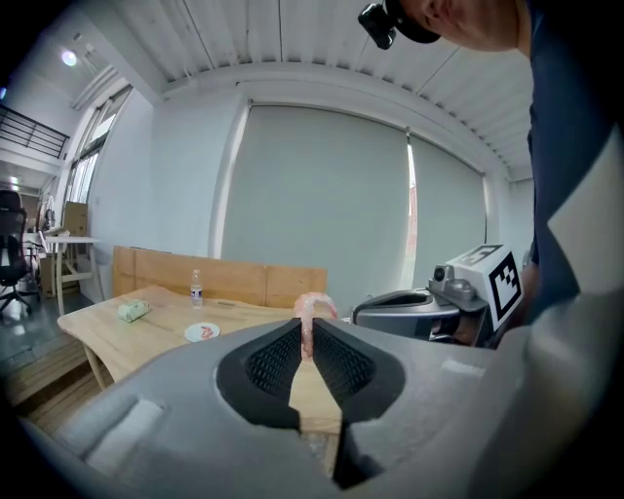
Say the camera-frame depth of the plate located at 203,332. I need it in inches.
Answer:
20.0 inches
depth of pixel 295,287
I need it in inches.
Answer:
39.4 inches
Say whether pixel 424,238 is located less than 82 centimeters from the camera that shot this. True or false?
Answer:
false
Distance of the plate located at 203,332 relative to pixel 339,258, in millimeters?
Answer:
1107 millimeters
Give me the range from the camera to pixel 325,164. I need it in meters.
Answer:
1.251 meters
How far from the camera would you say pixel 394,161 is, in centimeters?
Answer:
133.6 centimeters
